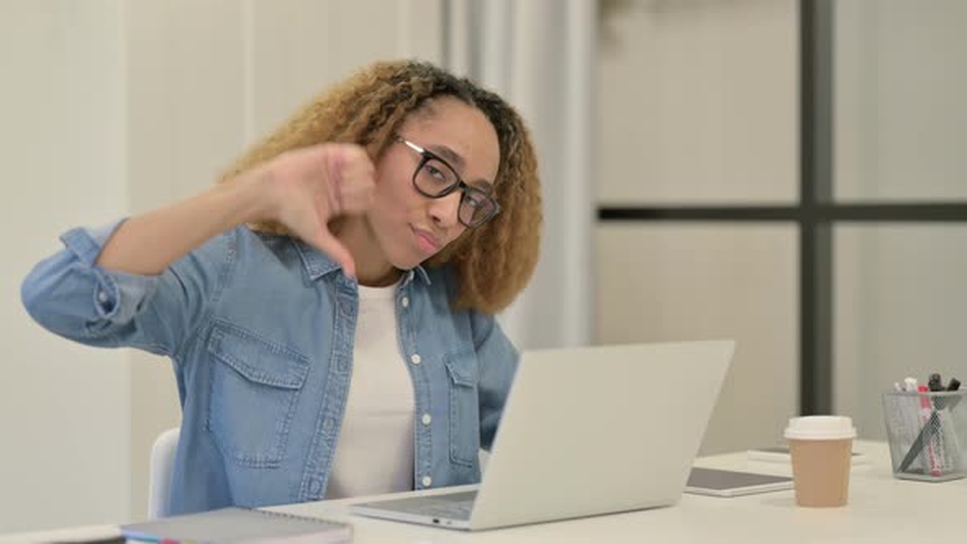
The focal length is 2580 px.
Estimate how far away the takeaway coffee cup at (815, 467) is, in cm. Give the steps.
Edge pixels: (819, 415), (819, 507)
Actual span parallel to the image plane: about 11.5 cm
Apparent span = 507 - 415 = 92 px
Depth = focal length * actual span / apparent span = 2580 * 11.5 / 92 = 322.5 cm
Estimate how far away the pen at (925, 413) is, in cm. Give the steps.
Edge pixels: (926, 386), (936, 475)
Actual span parallel to the image plane: about 12.0 cm
Apparent span = sqrt((936 - 926)^2 + (475 - 386)^2) = 90 px
Depth = focal length * actual span / apparent span = 2580 * 12.0 / 90 = 344.0 cm
